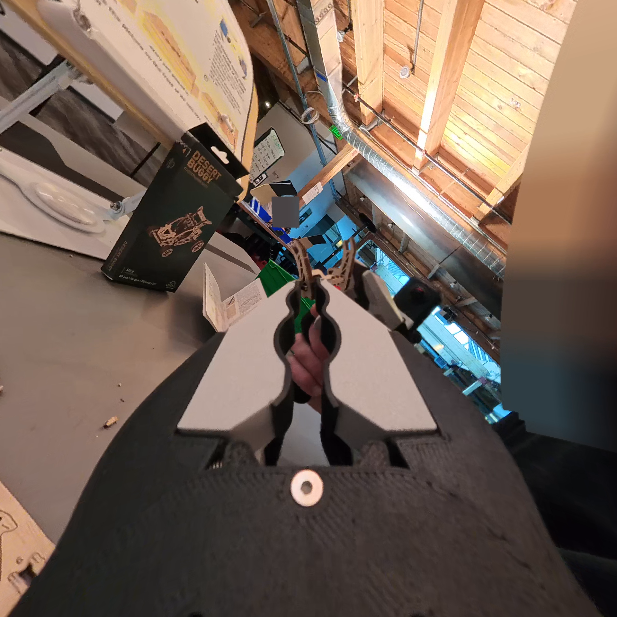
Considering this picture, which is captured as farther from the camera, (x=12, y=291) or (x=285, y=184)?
(x=285, y=184)

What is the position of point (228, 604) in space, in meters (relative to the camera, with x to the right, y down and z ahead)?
(-0.011, 0.042, 0.037)

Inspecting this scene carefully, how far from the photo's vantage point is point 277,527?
44 mm

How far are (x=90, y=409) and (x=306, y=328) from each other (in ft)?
0.59

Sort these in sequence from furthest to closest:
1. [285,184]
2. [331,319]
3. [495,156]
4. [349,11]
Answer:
[349,11] → [495,156] → [285,184] → [331,319]

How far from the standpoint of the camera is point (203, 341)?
35.8 cm

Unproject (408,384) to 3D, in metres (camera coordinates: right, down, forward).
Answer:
(0.029, 0.022, 0.075)

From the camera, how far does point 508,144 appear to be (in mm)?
3022

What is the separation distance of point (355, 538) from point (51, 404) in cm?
21.5

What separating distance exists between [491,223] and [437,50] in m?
2.41

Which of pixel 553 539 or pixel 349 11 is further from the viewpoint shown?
pixel 349 11

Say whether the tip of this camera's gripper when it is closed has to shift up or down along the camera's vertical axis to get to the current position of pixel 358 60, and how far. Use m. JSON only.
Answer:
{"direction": "up", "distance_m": 3.280}

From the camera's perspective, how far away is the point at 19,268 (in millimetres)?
218

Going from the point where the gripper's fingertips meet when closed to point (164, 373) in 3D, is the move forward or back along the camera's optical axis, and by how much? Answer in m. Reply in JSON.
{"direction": "forward", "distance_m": 0.109}

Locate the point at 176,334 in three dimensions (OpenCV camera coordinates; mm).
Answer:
(-164, 32, 322)

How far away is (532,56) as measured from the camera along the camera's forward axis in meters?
2.26

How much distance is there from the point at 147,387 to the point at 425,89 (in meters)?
4.64

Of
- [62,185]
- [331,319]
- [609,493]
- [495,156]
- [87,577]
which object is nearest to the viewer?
[87,577]

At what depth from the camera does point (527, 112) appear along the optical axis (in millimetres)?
2606

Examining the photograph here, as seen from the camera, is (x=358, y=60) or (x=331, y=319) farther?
(x=358, y=60)

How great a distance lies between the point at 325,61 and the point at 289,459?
450.2 centimetres

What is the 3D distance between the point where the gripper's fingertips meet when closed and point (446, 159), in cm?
497.5

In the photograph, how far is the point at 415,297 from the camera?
0.30m

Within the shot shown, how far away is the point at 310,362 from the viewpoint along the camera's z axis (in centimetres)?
24.8

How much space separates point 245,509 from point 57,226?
0.38 m

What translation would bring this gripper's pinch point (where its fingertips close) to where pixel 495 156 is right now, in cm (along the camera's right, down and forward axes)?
(236.8, -190.9, 312.9)

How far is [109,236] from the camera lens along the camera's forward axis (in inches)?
13.90
